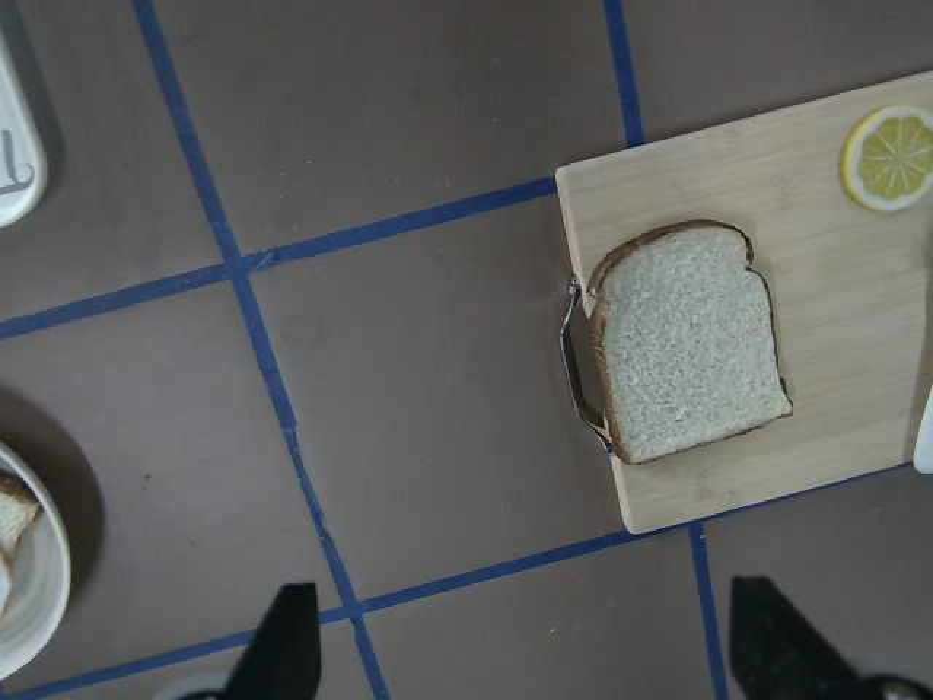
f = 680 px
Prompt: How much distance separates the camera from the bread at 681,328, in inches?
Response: The bread at 681,328 sits about 15.2 inches away.

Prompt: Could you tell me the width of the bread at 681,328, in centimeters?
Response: Somewhere near 10.3 centimeters.

